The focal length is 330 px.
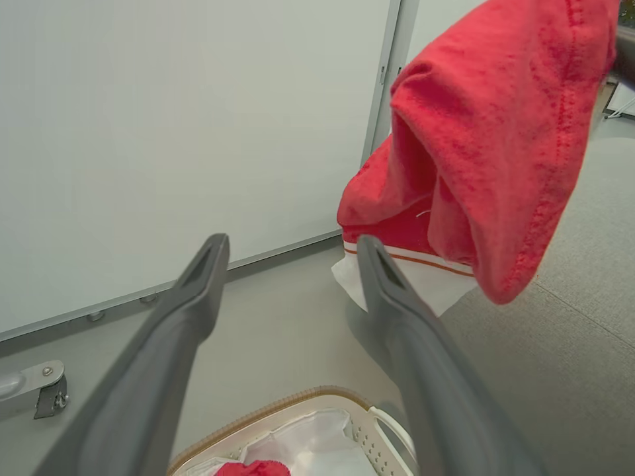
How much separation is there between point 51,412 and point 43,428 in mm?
53

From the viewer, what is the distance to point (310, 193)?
0.79 metres

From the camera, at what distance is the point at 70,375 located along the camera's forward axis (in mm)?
548

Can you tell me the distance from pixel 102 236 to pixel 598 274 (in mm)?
731

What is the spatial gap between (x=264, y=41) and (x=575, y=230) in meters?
0.56

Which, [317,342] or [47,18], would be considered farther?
[317,342]

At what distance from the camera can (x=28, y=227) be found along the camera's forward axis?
45.4 centimetres

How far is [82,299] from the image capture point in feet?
1.87

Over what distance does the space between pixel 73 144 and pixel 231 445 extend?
1.575 feet

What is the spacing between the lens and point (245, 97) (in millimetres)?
565

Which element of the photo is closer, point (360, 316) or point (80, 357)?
point (80, 357)

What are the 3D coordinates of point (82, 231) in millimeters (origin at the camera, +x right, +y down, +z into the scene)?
(-403, -11, 509)

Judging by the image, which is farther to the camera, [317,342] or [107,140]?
[317,342]

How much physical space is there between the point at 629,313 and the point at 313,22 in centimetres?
62.1

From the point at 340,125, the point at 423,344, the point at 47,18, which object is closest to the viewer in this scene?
the point at 423,344

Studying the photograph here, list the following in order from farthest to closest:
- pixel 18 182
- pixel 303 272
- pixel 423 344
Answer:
pixel 303 272 → pixel 18 182 → pixel 423 344

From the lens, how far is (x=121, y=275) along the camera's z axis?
1.949 feet

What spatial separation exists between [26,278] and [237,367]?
1.335 ft

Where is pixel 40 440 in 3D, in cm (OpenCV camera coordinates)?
(-43.8, 32.6, 45.6)

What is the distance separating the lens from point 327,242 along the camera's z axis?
3.256ft

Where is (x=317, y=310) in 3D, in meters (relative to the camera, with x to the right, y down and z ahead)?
(0.000, 0.170, 0.766)

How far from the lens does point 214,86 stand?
522 millimetres

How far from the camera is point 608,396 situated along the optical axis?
1.160ft
